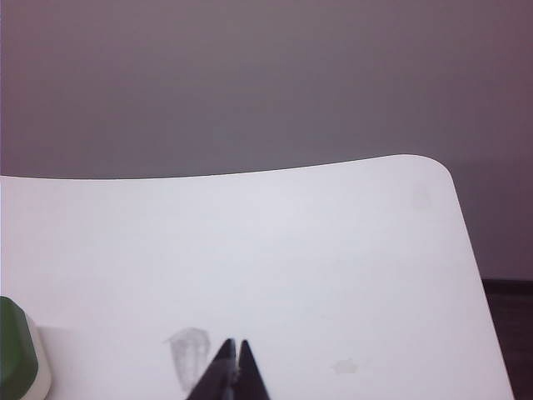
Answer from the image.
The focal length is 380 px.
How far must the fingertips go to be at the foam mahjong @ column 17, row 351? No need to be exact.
approx. 11 in

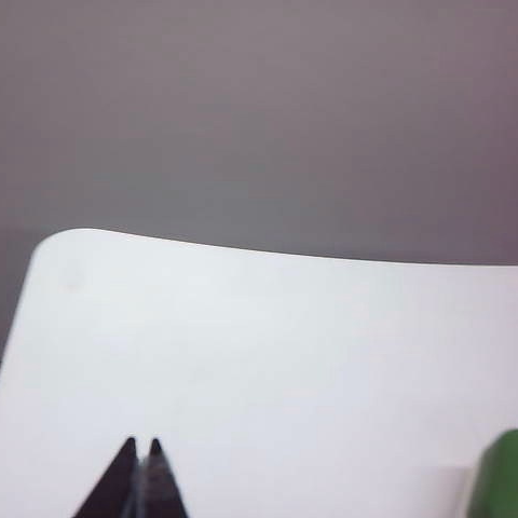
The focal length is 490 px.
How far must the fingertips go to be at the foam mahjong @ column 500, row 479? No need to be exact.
approx. 11 in

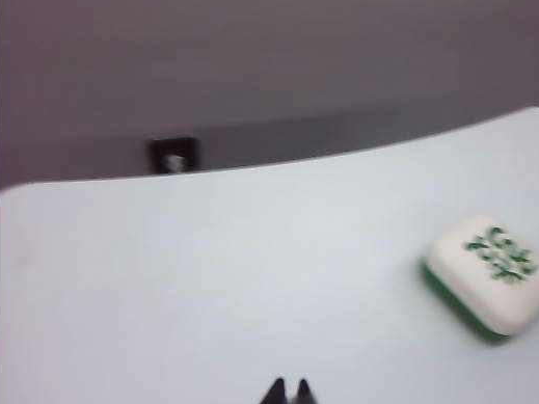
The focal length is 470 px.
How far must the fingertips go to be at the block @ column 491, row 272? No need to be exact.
approx. 13 in

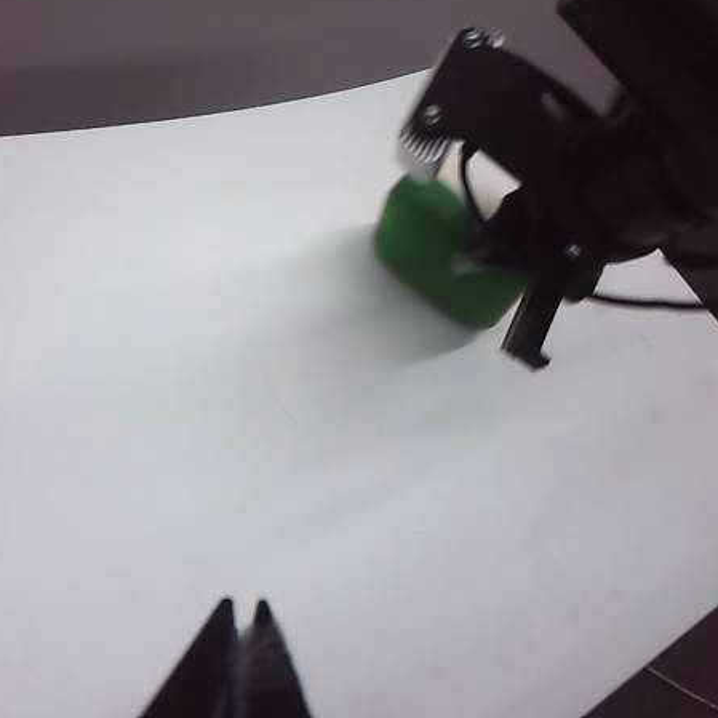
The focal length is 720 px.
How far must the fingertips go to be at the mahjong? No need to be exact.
approx. 14 in

